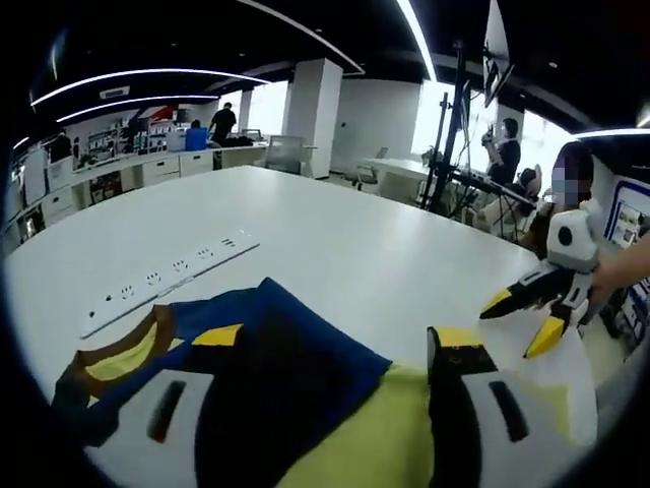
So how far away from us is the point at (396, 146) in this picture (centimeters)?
406.9 cm
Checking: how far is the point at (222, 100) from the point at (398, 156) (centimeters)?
563.0 cm
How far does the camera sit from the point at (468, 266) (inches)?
12.3 in
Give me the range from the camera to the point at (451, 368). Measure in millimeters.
64 mm
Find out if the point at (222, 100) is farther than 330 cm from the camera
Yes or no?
yes
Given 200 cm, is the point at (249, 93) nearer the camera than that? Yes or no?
no
